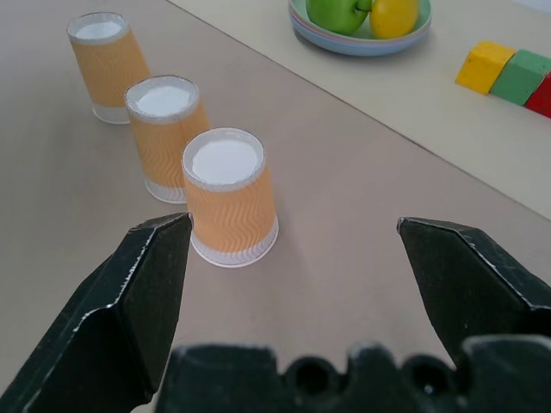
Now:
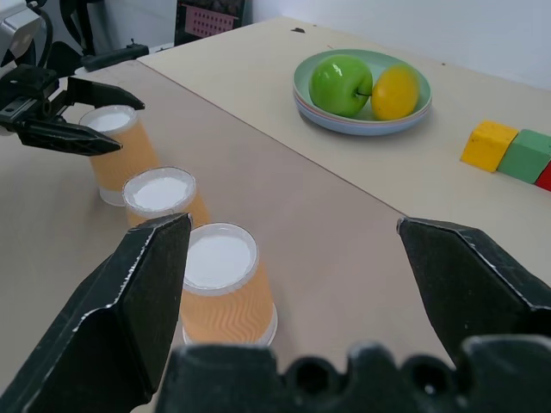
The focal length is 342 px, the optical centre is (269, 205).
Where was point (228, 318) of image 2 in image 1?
[236, 216]
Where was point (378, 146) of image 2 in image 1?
[374, 67]
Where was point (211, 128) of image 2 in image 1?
[203, 46]
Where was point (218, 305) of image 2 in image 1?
[228, 201]
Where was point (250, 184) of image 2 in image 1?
[246, 103]
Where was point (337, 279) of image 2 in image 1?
[333, 191]
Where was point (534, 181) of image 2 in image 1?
[523, 103]
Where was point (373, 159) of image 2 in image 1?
[369, 80]
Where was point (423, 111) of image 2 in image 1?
[422, 29]
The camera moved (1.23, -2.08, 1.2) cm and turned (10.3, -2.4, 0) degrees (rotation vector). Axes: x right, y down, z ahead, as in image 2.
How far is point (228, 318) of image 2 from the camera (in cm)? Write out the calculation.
Match in image 1: (236, 216)
Lens distortion: small
Corrected for the turn = (236, 216) rotated by (-10.3, 2.4, 0) degrees = (250, 278)
Disparity in y = 278 - 318 = -40 px
Pixels from centre = 278 - 205 = 73 px
Depth = (focal length * move down - pixels from centre * move ahead) / disparity = (342 * (-2.08) - 73 * 1.2) / (-40) = (-711.36 - 87.6) / (-40) = -798.96 / (-40) = 20.0 cm
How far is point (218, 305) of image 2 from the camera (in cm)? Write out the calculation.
Match in image 1: (228, 201)
Lens distortion: small
Corrected for the turn = (228, 201) rotated by (-10.3, 2.4, 0) degrees = (242, 263)
Disparity in y = 263 - 305 = -42 px
Pixels from centre = 263 - 205 = 58 px
Depth = (focal length * move down - pixels from centre * move ahead) / disparity = (342 * (-2.08) - 58 * 1.2) / (-42) = (-711.36 - 69.6) / (-42) = -780.96 / (-42) = 18.6 cm
